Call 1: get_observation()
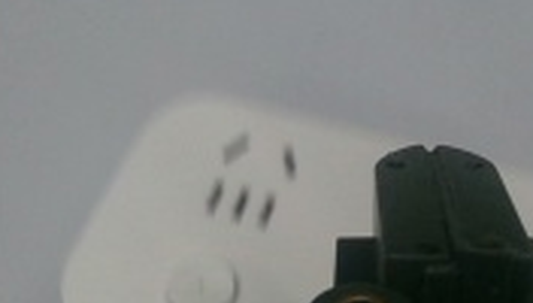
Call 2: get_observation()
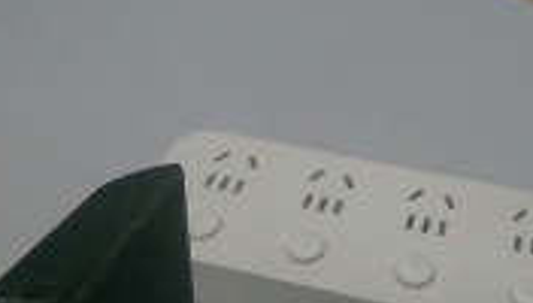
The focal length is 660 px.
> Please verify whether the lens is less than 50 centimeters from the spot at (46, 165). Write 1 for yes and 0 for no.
1
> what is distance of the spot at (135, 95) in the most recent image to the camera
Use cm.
36.7
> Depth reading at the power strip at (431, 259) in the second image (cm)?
23.8
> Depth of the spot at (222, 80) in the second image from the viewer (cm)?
37.0
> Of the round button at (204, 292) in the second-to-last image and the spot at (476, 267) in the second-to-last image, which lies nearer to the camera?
spot at (476, 267) in the second-to-last image
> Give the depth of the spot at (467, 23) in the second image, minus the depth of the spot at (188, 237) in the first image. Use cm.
25.5
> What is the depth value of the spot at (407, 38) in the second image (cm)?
38.6
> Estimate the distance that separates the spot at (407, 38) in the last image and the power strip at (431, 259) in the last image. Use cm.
18.5
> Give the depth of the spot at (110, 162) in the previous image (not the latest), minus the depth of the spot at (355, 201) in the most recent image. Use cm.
-7.3
